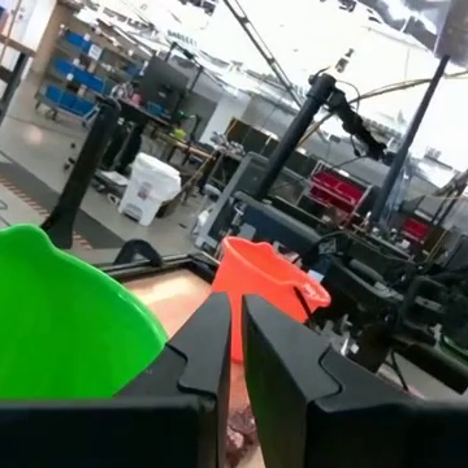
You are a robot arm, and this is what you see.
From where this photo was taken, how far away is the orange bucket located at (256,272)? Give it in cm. 51.8 centimeters
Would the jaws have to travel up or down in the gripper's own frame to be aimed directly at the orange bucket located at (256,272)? down
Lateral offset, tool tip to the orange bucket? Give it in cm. 6.0 centimeters right
